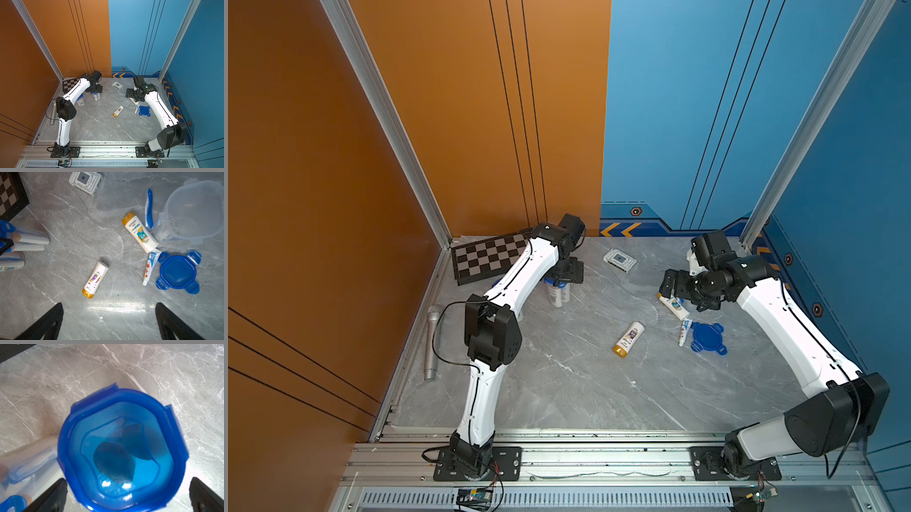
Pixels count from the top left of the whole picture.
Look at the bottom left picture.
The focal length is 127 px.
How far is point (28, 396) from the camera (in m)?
0.237
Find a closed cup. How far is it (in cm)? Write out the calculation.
Position in the image: (122, 454)
Endpoints: (65, 475), (179, 428)
Apparent size = sqrt((179 - 65)**2 + (475 - 428)**2) = 123 px
Actual size ~ 8.3 cm
Depth = focal length * actual size / apparent size = 127 * 8.3 / 123 = 8.6 cm
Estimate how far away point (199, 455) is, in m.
0.225
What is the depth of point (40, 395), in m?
0.235
